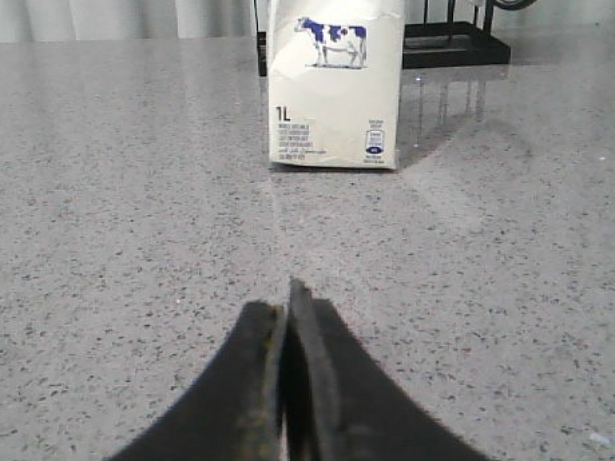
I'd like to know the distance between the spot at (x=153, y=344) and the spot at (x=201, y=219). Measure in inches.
Estimated: 3.9 inches.
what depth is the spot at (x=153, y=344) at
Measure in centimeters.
The camera is 24.7 centimeters from the spot at (x=153, y=344).
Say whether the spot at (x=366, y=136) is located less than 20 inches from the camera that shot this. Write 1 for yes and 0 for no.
1
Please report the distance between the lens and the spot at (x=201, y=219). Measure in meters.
That's 0.335 meters.
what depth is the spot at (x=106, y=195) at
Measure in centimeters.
Somewhere near 36.4 centimeters.
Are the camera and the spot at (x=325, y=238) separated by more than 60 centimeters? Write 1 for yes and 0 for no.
0
